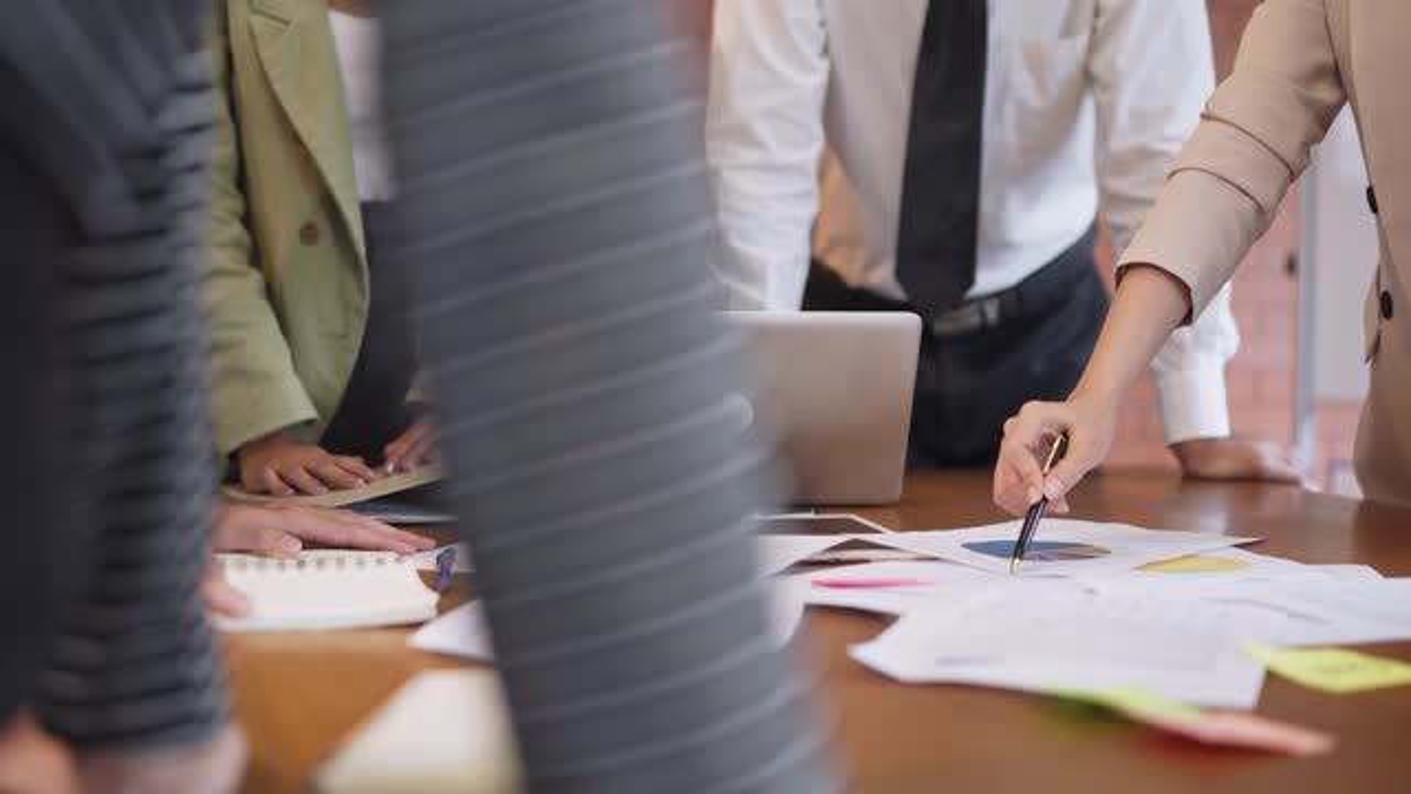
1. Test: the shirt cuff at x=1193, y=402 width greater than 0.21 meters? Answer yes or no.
no
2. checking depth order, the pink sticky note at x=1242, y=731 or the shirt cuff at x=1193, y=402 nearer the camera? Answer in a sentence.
The pink sticky note is closer to the camera.
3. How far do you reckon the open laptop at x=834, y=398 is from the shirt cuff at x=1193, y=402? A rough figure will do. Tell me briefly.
Somewhere around 0.7 meters.
